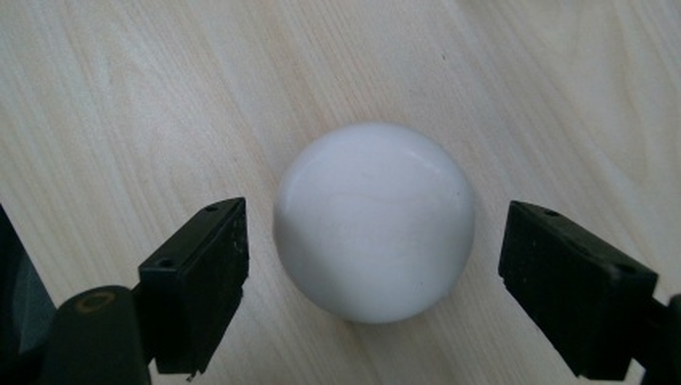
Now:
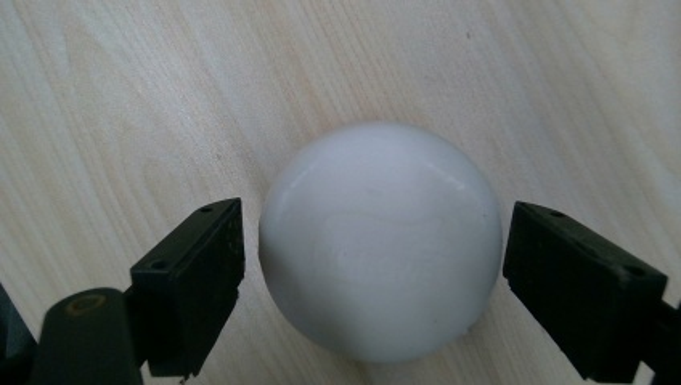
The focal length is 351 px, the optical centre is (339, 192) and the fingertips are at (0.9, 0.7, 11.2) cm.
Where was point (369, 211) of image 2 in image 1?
[364, 191]
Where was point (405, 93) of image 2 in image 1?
[393, 104]
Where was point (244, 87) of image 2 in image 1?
[258, 100]
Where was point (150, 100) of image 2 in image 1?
[177, 112]
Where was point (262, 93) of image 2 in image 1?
[273, 106]
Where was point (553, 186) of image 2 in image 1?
[521, 181]
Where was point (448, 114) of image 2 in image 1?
[430, 121]
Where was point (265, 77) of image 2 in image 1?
[276, 92]
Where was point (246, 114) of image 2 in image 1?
[259, 123]
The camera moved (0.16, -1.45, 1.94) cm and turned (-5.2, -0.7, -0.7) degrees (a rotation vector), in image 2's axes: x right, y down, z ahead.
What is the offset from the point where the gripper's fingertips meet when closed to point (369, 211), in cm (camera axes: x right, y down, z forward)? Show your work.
Match in image 1: (364, 191)
Lens distortion: small
Without the rotation = (364, 191) rotated by (5.2, 0.7, 0.7) degrees = (369, 159)
Shift in y = 159 − 211 = -52 px
Pixels from centre = 159 − 192 = -33 px
Depth = (focal length × move down − pixels from centre × move ahead) / shift = (351 × (-1.45) − (-33) × 1.94) / (-52) = (-508.95 − (-64.02)) / (-52) = -444.93 / (-52) = 8.6 cm
Right of the camera = (x − centre x) × depth / focal length = (369 − 339) × 8.6 / 351 = 0.7 cm
Down from the camera = (y − centre y) × depth / focal length = (211 − 192) × 8.6 / 351 = 0.5 cm
From the fingertips = (right, down, depth) − fingertips = (0.7, 0.5, 8.6) − (0.9, 0.7, 11.2) = (-0.2, -0.2, -2.6) cm
If I closed now, would that point be between the fingertips? yes
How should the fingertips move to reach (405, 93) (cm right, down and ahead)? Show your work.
Match in image 1: (393, 104)
Lens distortion: small
Without the rotation = (393, 104) rotated by (5.2, 0.7, 0.7) degrees = (400, 70)
Shift in y = 70 − 93 = -23 px
Pixels from centre = 70 − 192 = -122 px
Depth = (focal length × move down − pixels from centre × move ahead) / shift = (351 × (-1.45) − (-122) × 1.94) / (-23) = (-508.95 − (-236.68)) / (-23) = -272.27 / (-23) = 11.8 cm
Right of the camera = (x − centre x) × depth / focal length = (405 − 339) × 11.8 / 351 = 2.2 cm
Down from the camera = (y − centre y) × depth / focal length = (93 − 192) × 11.8 / 351 = -3.3 cm
From the fingertips = (right, down, depth) − fingertips = (2.2, -3.3, 11.8) − (0.9, 0.7, 11.2) = (1.3, -4.0, 0.6) cm
If I closed now, would that point be between the fingertips? no
